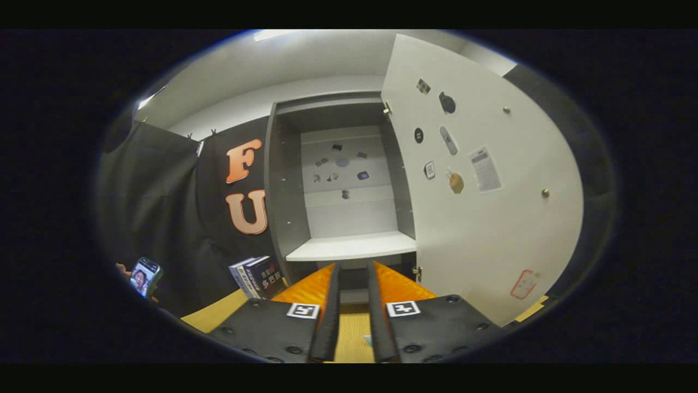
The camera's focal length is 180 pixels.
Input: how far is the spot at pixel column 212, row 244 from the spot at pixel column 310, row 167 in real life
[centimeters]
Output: 92.6 cm
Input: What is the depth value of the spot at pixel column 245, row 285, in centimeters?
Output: 55.2 cm
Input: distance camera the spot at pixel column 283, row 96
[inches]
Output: 59.3 in
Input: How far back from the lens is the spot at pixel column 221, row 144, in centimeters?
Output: 102.4 cm
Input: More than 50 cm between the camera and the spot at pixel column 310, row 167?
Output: yep
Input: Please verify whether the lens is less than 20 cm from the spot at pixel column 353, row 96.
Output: nope
